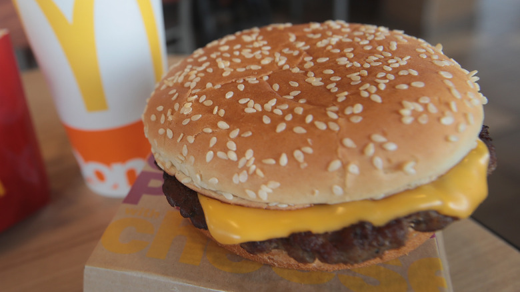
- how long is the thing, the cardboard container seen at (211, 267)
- 11.6 centimetres or so.
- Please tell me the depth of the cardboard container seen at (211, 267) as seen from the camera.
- About 18.1 centimetres from the camera.
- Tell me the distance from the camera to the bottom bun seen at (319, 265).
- The depth is 17.3 centimetres.
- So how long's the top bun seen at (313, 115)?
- My estimate is 9.9 centimetres.
